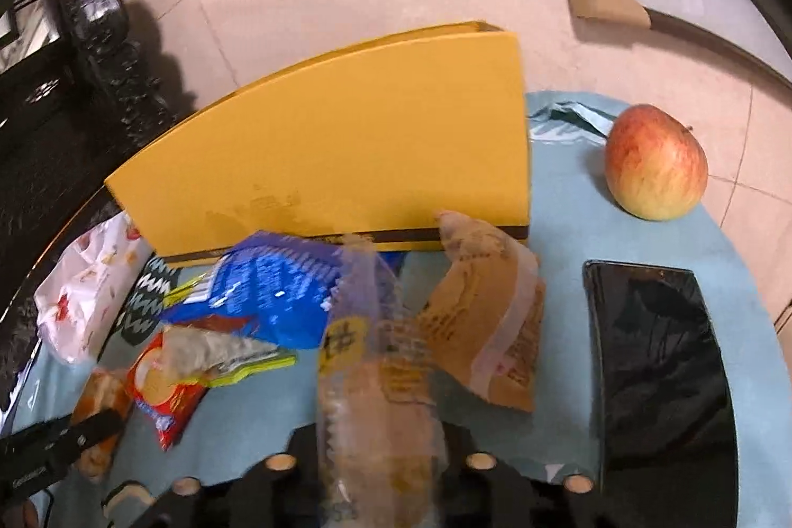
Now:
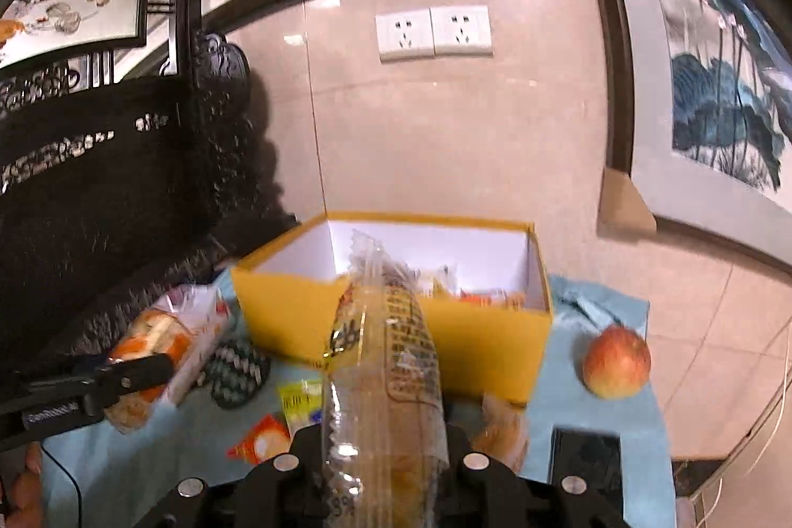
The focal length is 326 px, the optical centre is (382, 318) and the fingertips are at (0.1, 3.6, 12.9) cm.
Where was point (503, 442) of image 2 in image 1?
[486, 282]
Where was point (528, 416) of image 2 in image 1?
[533, 248]
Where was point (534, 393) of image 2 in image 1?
[535, 216]
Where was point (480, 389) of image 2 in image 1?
[436, 213]
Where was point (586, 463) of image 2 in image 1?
[652, 314]
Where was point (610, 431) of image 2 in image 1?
[674, 266]
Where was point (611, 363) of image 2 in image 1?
[652, 153]
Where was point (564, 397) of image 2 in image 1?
[588, 221]
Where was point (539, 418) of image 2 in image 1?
[554, 251]
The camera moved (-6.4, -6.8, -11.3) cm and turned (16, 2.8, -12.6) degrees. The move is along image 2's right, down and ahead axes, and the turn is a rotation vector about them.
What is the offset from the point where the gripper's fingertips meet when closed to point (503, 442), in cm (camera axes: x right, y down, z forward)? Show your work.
Match in image 1: (486, 282)
Lens distortion: too large to triangulate
Estimated depth ≈ 23.3 cm
Right of the camera ≈ 9.6 cm
Down from the camera ≈ 9.8 cm
From the fingertips = (right, down, depth) - fingertips = (9.6, 9.8, 23.3) - (0.1, 3.6, 12.9) = (9.5, 6.2, 10.4) cm
Is that point where the fingertips would close? no
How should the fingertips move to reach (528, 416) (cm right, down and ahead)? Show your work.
Match in image 1: (533, 248)
Lens distortion: too large to triangulate
Estimated depth ≈ 28.9 cm
Right of the camera ≈ 14.4 cm
Down from the camera ≈ 9.7 cm
From the fingertips = (right, down, depth) - fingertips = (14.4, 9.7, 28.9) - (0.1, 3.6, 12.9) = (14.3, 6.1, 16.0) cm
Is that point where the fingertips would close? no
